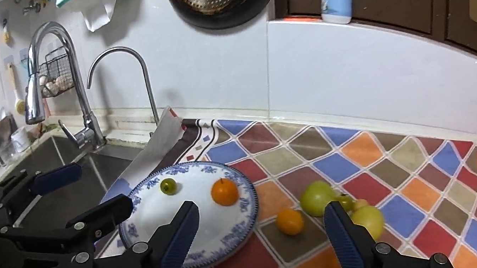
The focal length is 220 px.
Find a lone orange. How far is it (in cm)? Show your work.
Position in the image: (289, 221)
Edge pixels: (276, 216), (304, 227)
Apparent size = sqrt((304 - 276)^2 + (227 - 216)^2) = 30 px
Actual size: about 3.8 cm
Distance from the camera = focal length * actual size / apparent size = 220 * 3.8 / 30 = 27.9 cm
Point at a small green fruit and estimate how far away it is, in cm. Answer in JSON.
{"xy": [169, 186], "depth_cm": 32.3}
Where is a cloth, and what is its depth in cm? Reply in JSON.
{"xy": [418, 184], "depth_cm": 32.3}
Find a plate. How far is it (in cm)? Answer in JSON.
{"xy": [244, 209], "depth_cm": 29.8}
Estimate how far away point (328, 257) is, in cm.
23.4
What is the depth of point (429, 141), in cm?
37.2
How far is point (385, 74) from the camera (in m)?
0.36
